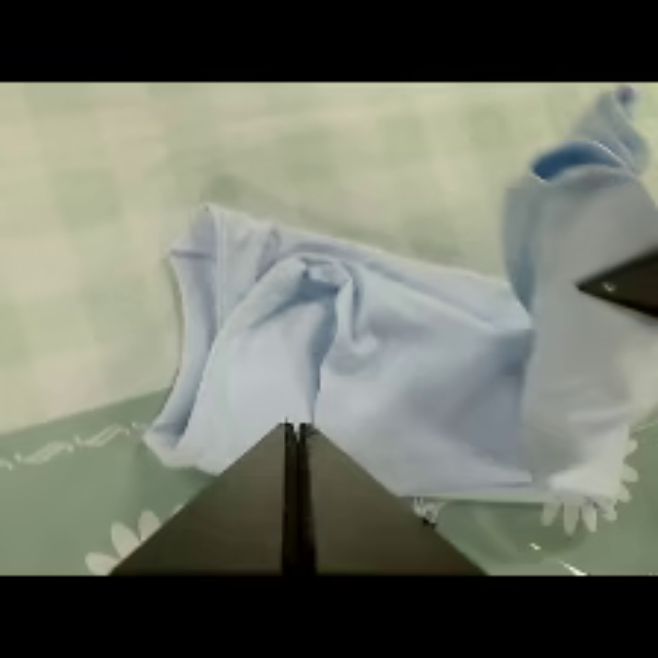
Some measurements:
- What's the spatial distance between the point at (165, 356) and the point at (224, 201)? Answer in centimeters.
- Measured in 3D, the distance from the point at (165, 356) to the point at (224, 201) is 11.2 centimeters.
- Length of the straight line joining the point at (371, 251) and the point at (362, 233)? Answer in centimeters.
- In the real scene, the point at (371, 251) and the point at (362, 233) are separated by 2.0 centimeters, point to point.
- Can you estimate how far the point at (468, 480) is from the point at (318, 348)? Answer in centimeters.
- distance from the point at (318, 348) to the point at (468, 480) is roughly 13.5 centimeters
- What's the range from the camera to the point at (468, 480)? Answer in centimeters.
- The point at (468, 480) sits 47.5 centimeters from the camera.
